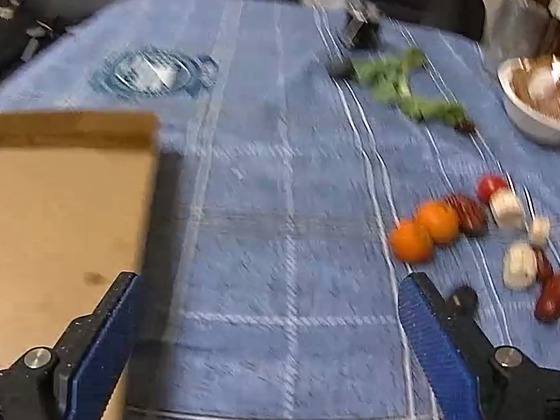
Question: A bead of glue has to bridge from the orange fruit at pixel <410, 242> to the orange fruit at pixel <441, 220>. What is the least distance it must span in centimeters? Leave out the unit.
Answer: 1.1

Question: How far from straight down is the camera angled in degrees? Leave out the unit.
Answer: 44

